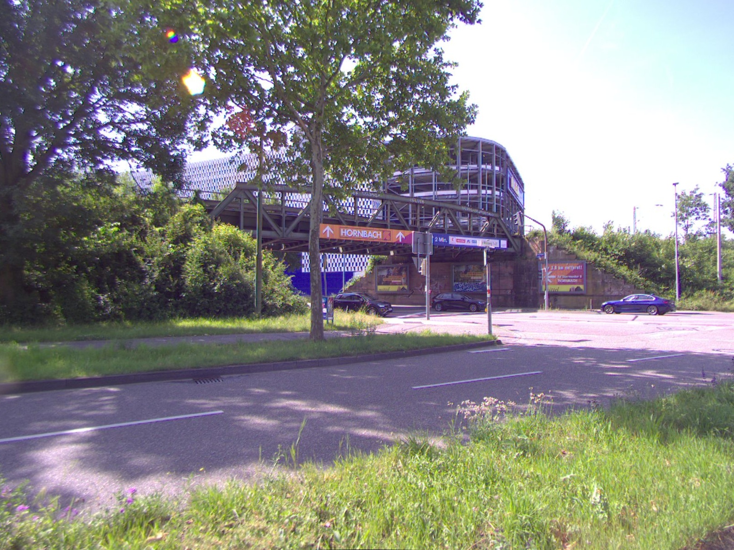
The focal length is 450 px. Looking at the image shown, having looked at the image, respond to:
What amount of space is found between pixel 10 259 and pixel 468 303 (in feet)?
88.1

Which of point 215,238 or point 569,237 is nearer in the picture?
point 215,238

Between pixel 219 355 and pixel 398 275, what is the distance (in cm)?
3830

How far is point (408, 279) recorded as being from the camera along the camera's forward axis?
47.0 meters

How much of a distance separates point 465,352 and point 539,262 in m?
33.0

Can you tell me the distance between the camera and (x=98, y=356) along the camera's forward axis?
32.2 ft

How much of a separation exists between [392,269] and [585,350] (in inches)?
1426

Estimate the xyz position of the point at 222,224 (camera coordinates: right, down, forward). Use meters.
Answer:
(-8.12, -2.73, 25.41)

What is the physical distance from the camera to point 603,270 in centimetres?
3934

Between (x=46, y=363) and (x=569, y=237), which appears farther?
(x=569, y=237)

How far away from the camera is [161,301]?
19765 millimetres

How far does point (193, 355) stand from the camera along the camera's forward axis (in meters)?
9.27

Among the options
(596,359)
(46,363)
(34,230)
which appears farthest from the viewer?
(34,230)

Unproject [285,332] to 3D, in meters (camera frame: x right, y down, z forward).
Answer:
(-2.77, 1.88, 15.40)

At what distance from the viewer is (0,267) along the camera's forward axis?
17.0 m

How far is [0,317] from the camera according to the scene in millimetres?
16591

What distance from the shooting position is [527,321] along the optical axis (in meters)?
22.5

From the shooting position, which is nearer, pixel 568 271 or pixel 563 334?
pixel 563 334

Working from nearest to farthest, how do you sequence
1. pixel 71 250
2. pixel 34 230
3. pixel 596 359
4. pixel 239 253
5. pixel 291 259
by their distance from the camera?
pixel 596 359 < pixel 34 230 < pixel 71 250 < pixel 239 253 < pixel 291 259

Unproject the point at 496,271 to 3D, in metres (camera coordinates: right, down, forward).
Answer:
(12.39, -0.37, 43.29)

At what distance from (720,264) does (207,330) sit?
49974mm

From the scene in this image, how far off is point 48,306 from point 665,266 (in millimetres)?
45088

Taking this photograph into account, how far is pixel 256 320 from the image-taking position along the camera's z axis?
1845 centimetres
